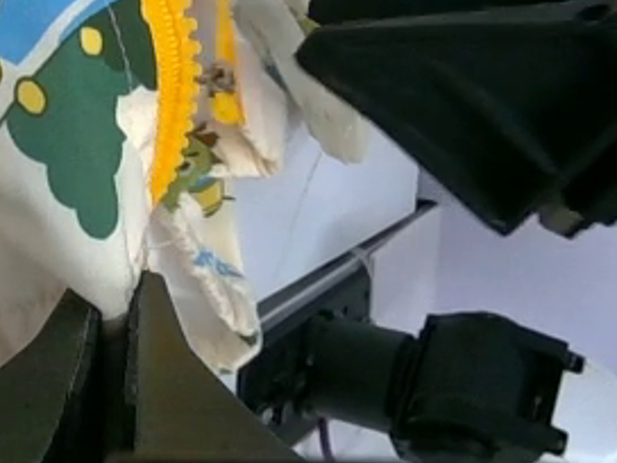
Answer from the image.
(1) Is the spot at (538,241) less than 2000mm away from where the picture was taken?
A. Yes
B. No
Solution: A.
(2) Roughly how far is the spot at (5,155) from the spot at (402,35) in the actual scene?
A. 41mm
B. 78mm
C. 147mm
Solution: C.
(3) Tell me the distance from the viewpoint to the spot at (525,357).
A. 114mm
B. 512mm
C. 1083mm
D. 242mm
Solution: B.
